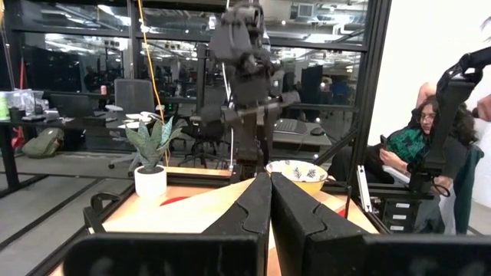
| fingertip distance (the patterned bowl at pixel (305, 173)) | 17.4 in. |
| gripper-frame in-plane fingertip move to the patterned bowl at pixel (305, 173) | Right: 4.5 in, down: 7.6 in. |
